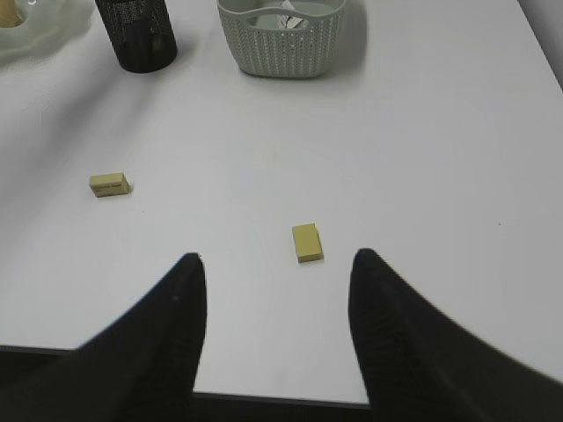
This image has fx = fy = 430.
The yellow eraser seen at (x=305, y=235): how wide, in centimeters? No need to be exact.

2 cm

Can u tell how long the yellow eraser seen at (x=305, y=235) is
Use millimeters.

31 mm

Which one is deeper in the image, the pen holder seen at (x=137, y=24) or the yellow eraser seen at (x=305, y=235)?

The pen holder

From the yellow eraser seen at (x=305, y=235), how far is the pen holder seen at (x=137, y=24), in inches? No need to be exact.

13 in

